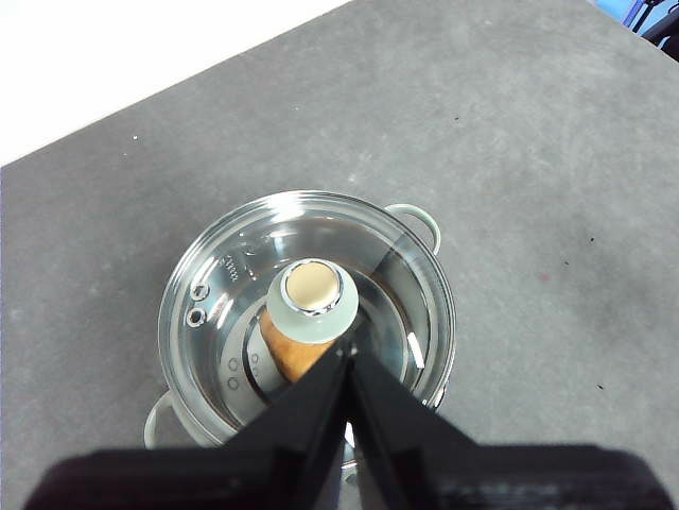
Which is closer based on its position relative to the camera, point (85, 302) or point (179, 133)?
point (85, 302)

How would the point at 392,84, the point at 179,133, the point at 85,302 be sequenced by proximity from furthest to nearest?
the point at 392,84, the point at 179,133, the point at 85,302

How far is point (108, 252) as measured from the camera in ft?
1.882

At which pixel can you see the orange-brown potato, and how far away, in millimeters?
[288,356], 414 millimeters

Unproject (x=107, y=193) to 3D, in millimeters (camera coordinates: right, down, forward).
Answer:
(-302, -78, 610)

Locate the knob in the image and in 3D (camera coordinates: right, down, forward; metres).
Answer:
(310, 301), at (-0.027, 0.033, 0.347)

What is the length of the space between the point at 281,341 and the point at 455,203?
0.328 m

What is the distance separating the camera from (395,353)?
0.483 metres

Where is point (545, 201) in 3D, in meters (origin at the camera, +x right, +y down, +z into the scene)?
(0.262, -0.072, 0.638)

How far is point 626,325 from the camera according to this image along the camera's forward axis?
562mm

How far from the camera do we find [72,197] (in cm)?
60.6

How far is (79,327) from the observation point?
1.738 ft

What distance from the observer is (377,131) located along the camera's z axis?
67.4cm

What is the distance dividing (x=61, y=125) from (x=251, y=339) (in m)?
0.403

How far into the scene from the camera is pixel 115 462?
0.055 m

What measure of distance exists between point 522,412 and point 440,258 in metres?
0.194

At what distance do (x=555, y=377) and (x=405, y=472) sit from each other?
1.727 ft

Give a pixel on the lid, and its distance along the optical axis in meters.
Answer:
(228, 299), 0.456 meters

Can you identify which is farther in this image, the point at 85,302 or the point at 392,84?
the point at 392,84

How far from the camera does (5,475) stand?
1.506 feet
